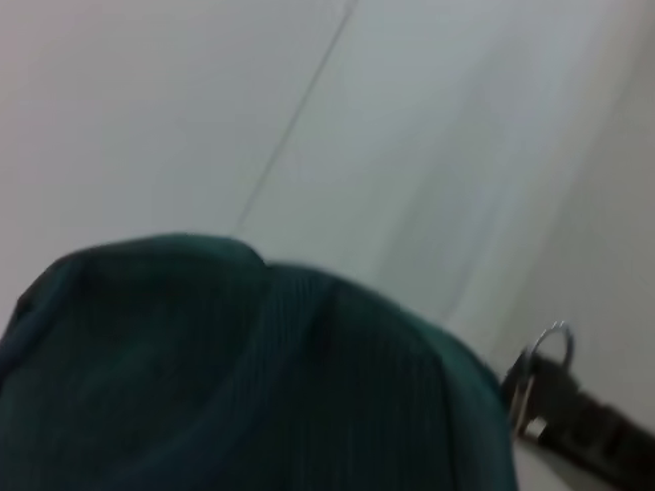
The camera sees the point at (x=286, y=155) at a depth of 75.9 cm.
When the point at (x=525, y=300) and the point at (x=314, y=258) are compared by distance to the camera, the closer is the point at (x=314, y=258).
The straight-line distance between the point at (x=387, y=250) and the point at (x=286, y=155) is 30.5 cm.
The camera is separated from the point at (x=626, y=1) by 139.6 cm.
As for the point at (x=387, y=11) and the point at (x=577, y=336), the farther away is the point at (x=577, y=336).
